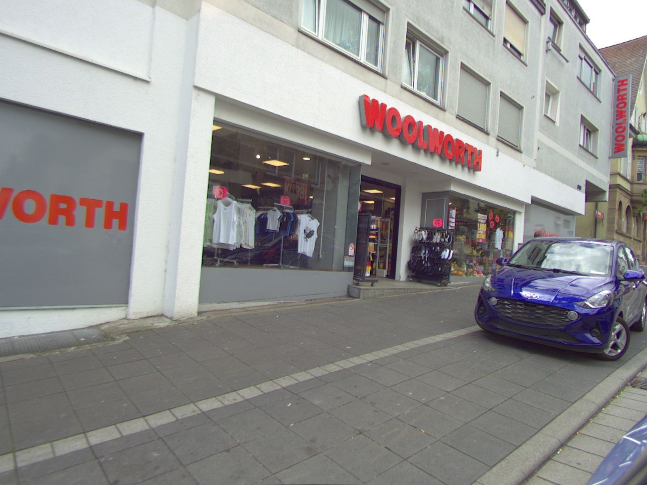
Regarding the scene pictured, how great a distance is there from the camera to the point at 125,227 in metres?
5.68

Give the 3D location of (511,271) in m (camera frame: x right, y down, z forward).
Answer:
(2.66, 0.40, 5.75)

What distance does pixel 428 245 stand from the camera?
11.1 meters

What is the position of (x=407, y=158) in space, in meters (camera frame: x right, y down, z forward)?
(1.95, -1.88, 9.35)

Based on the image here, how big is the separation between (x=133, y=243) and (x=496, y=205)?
42.9ft

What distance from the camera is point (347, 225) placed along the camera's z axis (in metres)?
8.92

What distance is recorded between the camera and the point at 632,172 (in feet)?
80.7

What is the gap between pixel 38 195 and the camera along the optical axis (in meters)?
4.99

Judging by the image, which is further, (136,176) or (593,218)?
(593,218)

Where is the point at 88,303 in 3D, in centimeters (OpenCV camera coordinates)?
(-319, 80, 538)

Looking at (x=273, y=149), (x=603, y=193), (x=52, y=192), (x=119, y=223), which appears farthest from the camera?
(x=603, y=193)

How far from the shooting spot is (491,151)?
11976mm

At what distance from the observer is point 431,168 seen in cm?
1024

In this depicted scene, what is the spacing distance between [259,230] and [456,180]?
230 inches

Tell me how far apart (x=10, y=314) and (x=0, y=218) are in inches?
44.8

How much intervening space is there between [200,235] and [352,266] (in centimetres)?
380

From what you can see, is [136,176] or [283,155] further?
[283,155]

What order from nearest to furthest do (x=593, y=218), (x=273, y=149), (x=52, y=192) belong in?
1. (x=52, y=192)
2. (x=273, y=149)
3. (x=593, y=218)

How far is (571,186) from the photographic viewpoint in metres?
16.7

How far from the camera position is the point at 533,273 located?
5.51 m

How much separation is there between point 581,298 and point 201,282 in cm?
525

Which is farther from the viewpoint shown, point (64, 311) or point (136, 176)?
point (136, 176)

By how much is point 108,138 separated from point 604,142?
21969mm
